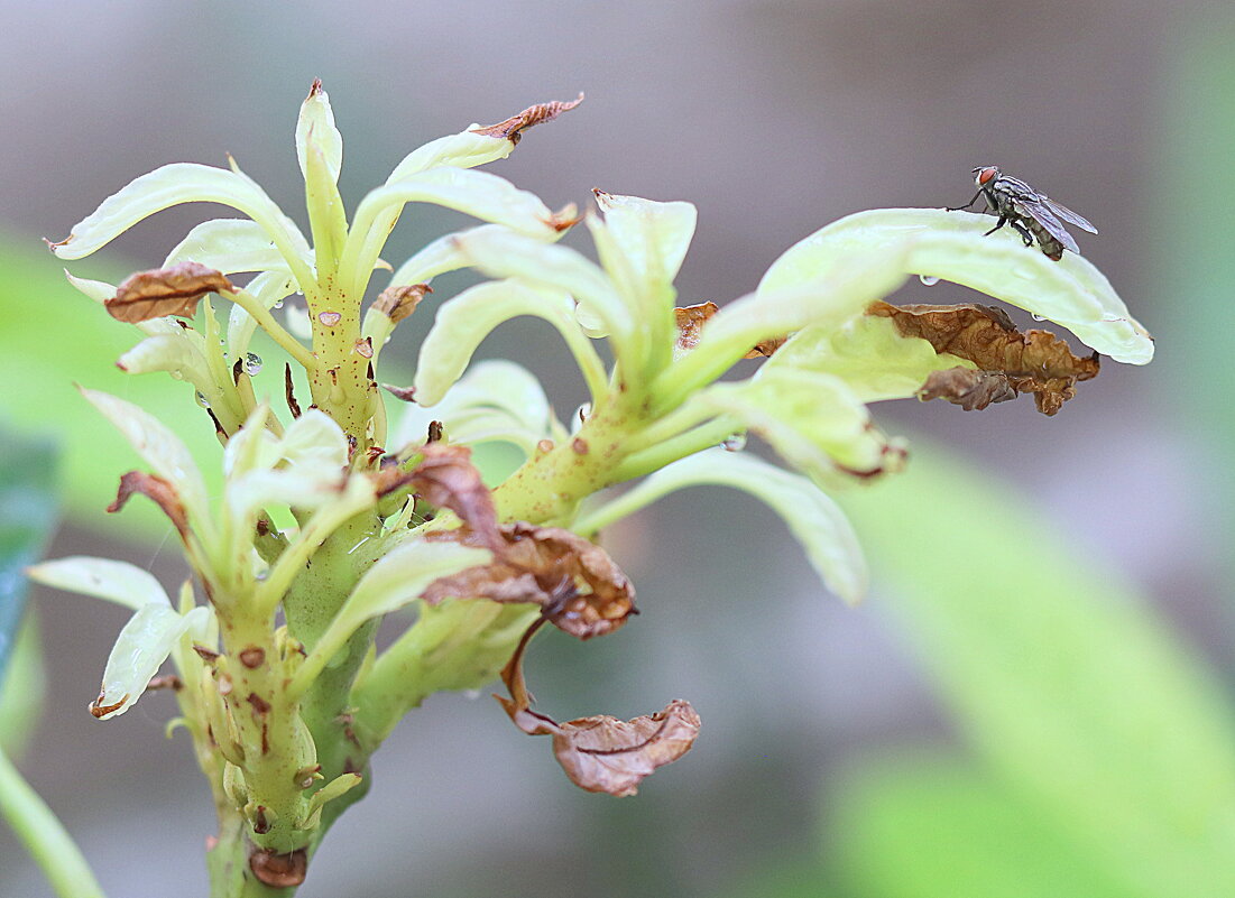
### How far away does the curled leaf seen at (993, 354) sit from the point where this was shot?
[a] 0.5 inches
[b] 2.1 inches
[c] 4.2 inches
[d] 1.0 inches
c

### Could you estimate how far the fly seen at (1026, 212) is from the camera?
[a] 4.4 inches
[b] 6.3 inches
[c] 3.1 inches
a

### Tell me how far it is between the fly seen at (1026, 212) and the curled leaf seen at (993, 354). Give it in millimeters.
12 millimeters

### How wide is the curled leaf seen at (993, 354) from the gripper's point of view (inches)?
0.2 inches

